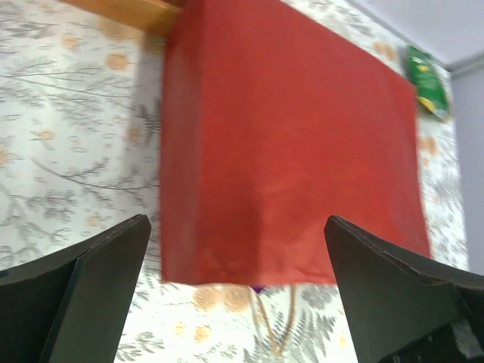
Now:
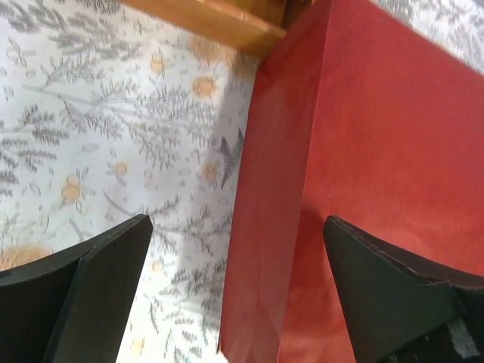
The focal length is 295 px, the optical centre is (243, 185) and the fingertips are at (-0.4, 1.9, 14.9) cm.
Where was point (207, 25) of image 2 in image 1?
[111, 7]
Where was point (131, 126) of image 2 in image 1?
[50, 96]
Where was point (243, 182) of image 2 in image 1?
[165, 142]
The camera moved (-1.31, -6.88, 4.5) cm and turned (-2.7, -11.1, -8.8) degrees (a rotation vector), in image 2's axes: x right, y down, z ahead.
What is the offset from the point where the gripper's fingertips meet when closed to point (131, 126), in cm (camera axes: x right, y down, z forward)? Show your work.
Same point in image 1: (50, 96)
Lens distortion: small
With the camera's turn undone = (50, 96) rotated by (2.7, 11.1, 8.8) degrees = (136, 68)
Shift in y = 68 - 126 = -58 px
Pixels from centre = 68 - 185 = -117 px
Depth = (focal length * move down - pixels from centre * move ahead) / shift = (295 * (-6.88) - (-117) * 4.5) / (-58) = (-2029.6 - (-526.5)) / (-58) = -1503.1 / (-58) = 25.9 cm
Right of the camera ~ -10.0 cm
Down from the camera ~ -5.2 cm
From the fingertips = (right, down, depth) - fingertips = (-10.0, -5.2, 25.9) - (-0.4, 1.9, 14.9) = (-9.6, -7.1, 11.0) cm
If I closed now, would that point be between the fingertips? no
